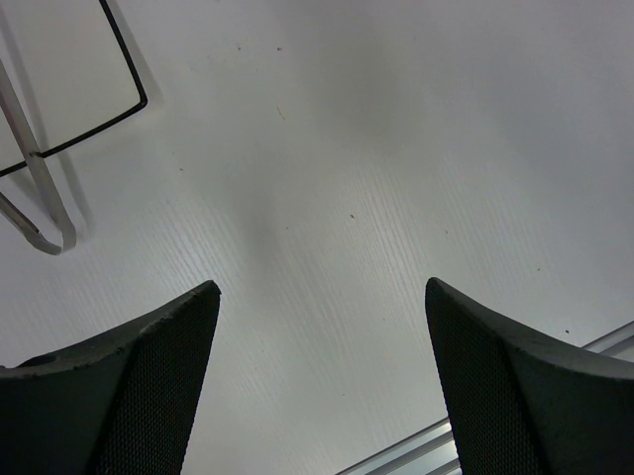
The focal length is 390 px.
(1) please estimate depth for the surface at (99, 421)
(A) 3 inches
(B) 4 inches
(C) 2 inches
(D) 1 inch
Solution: (A)
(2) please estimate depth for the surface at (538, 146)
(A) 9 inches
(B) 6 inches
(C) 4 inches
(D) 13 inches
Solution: (D)
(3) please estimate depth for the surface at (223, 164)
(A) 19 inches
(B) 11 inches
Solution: (B)
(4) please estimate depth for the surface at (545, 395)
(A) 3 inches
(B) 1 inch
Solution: (A)
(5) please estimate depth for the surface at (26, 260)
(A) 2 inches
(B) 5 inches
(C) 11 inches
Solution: (C)
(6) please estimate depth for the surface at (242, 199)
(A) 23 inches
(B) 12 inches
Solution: (B)
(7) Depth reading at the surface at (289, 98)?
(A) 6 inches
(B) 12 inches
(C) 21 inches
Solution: (B)
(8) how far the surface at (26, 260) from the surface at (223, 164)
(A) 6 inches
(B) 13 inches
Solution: (A)
